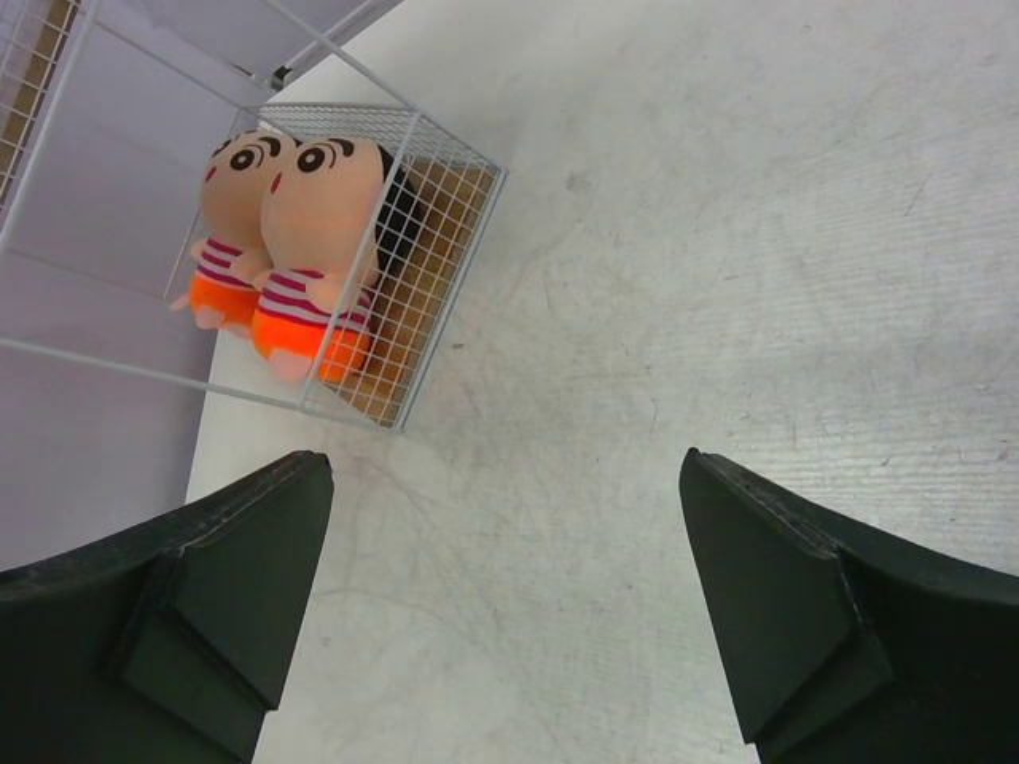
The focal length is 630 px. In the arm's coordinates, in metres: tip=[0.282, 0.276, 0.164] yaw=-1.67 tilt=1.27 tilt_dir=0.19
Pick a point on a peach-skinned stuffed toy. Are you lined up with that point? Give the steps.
Peach-skinned stuffed toy: at (242, 167)
Going straight down, the gripper lands at: (762, 507)
Error right in the picture ≈ -0.338 m
Error up in the picture ≈ 0.278 m
Picture right, in the arm's axes = (cos(yaw), sin(yaw)) = (cos(-1.67), sin(-1.67)) = (-0.099, -0.995)
Picture up, in the arm's axes = (-sin(yaw), cos(yaw)) = (0.995, -0.099)
Move = error right · picture right + error up · picture up = -0.338 · (-0.099, -0.995) + 0.278 · (0.995, -0.099) = (0.310, 0.309) m
New position = tip + move = (0.282, 0.276) + (0.310, 0.309) = (0.592, 0.585) m
Length of the move = √(0.310² + 0.309²) = 0.438 m
Lined up (within 0.02 m)? 0.438 ≥ 0.02, so no
